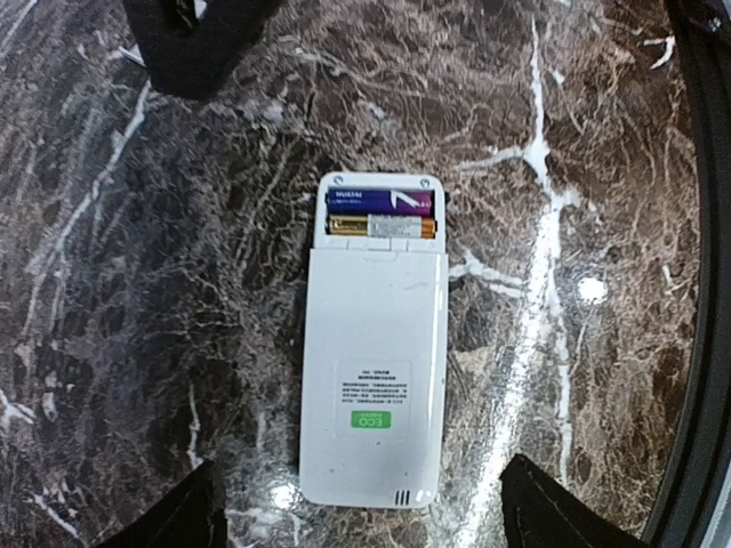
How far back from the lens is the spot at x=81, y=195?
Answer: 18 centimeters.
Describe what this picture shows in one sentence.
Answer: A white remote control lies face down on a dark brown, marble-patterned surface with its battery compartment open and two batteries inside, and black gripper parts show at the edges.
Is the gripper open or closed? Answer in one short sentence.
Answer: The gripper is open.
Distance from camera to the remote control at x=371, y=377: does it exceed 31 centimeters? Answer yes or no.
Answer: No.
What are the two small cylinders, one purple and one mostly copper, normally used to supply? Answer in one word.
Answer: Power
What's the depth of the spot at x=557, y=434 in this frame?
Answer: 15 centimeters.
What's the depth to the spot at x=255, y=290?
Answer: 17 centimeters.
